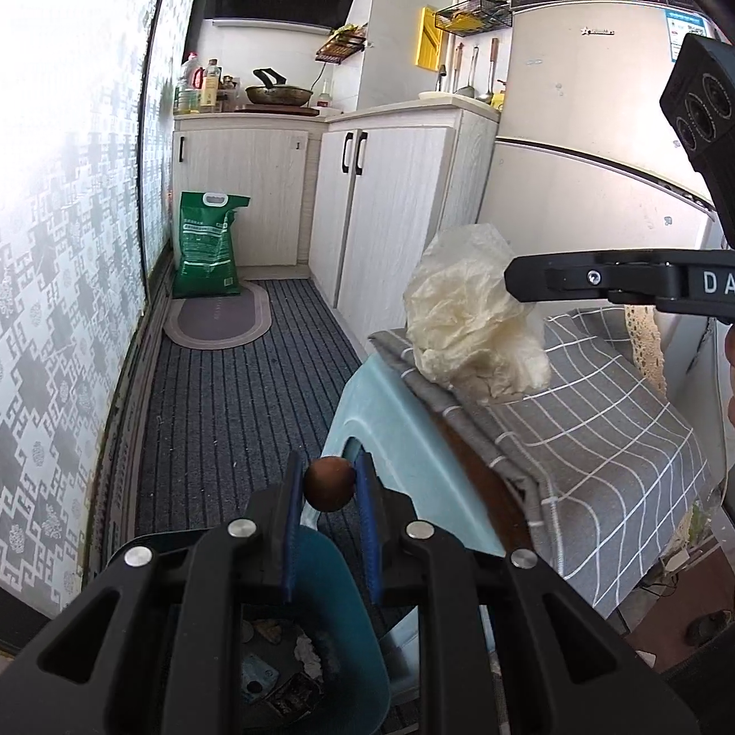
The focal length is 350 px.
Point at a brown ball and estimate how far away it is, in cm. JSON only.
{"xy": [329, 484], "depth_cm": 11.4}
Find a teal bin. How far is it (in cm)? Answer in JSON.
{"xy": [355, 639], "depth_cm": 26.0}
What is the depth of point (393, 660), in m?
0.222
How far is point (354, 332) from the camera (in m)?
1.017
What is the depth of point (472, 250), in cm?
13.4
